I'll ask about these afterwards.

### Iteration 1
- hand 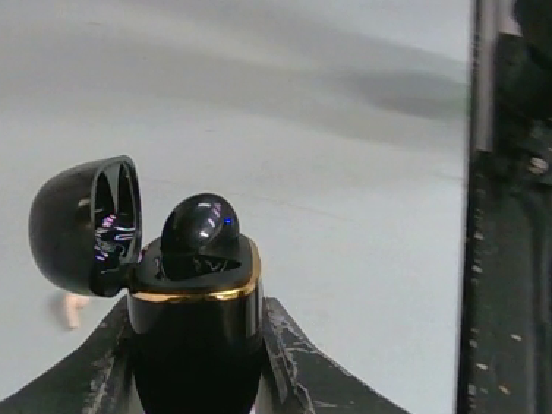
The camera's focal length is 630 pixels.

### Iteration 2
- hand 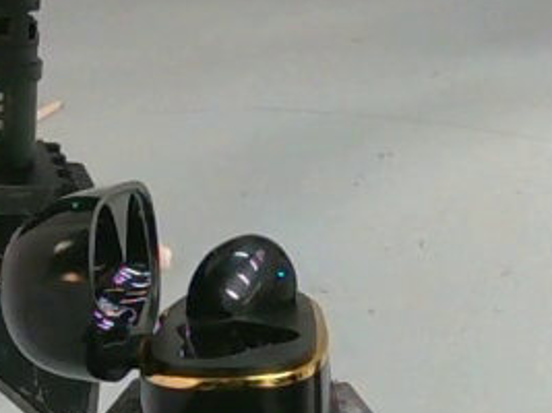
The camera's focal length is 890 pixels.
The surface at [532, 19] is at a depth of 56.8 centimetres.
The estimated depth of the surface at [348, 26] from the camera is 59.8 centimetres.
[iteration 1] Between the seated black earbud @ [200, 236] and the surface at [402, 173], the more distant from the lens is the surface at [402, 173].
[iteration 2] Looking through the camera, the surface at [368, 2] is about 61.0 centimetres away.
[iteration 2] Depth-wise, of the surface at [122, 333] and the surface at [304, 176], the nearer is the surface at [122, 333].
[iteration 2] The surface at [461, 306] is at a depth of 43.9 centimetres.
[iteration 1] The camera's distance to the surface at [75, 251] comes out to 9.8 centimetres.
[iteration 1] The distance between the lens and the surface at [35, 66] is 61.5 centimetres.
